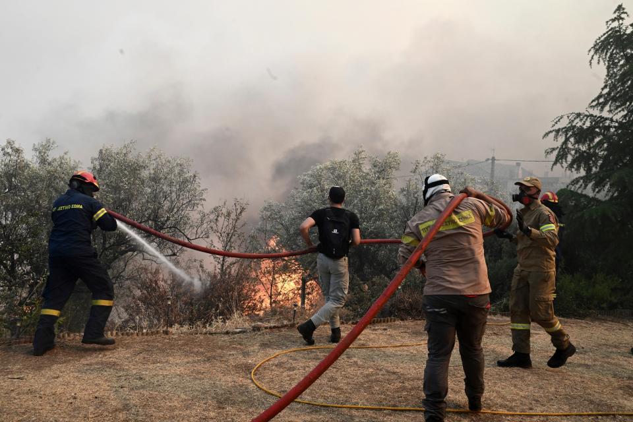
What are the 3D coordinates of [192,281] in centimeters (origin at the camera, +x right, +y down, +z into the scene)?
(-270, 153, 1029)

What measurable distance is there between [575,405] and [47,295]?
5.28 m

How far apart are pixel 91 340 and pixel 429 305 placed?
3827 mm

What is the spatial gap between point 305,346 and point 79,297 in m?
14.0

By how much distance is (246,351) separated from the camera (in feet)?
18.4

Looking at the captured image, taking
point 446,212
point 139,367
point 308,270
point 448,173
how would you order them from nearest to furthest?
point 446,212
point 139,367
point 308,270
point 448,173

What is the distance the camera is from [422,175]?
28.7m

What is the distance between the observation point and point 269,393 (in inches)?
160

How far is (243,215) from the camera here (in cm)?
1571

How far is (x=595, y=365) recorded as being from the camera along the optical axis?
5320 mm

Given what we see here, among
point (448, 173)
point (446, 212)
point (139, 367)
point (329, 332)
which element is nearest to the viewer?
point (446, 212)

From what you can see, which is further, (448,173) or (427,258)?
(448,173)

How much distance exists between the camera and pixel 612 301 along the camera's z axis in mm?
9781

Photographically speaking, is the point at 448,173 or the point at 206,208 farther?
the point at 448,173

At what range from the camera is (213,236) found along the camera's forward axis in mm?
20078

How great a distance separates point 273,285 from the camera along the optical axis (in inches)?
486

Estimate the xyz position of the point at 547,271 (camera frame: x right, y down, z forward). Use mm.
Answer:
(2360, 623, 4836)

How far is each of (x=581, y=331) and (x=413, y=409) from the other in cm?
522

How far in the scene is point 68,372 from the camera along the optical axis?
14.8 ft

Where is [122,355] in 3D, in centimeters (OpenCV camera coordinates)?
(-212, 158, 516)

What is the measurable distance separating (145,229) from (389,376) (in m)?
3.28

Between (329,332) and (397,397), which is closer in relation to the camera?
(397,397)

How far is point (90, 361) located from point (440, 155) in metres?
25.5
